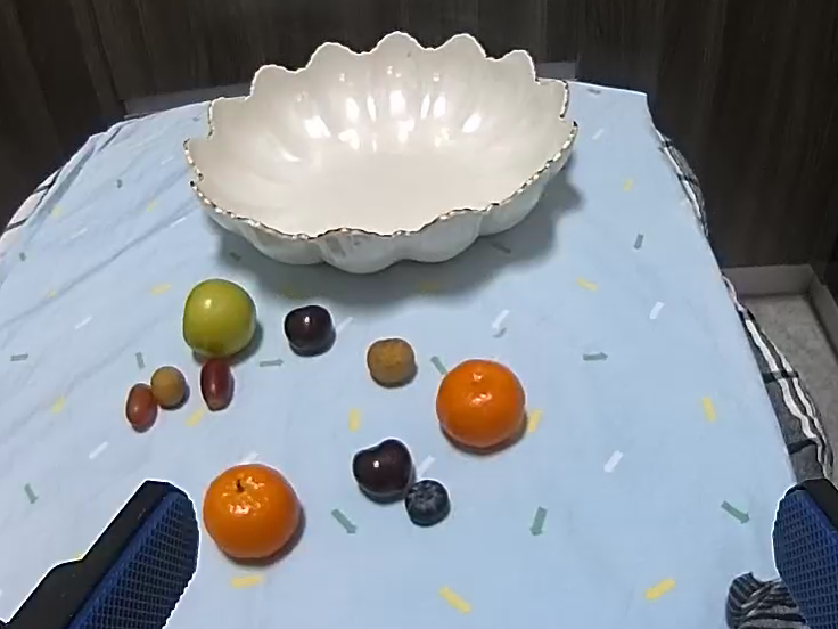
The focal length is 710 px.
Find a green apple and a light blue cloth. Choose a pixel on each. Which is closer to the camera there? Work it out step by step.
Green apple: at (220, 318), depth ≈ 39.6 cm
Light blue cloth: at (533, 591), depth ≈ 29.8 cm
Depths: 29.8 < 39.6
Closer to the camera: light blue cloth
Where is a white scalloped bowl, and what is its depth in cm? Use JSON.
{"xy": [379, 158], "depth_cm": 57.5}
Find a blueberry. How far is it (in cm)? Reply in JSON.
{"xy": [427, 503], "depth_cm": 32.5}
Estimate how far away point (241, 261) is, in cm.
48.5
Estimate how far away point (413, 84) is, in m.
0.603
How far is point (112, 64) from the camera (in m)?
0.774
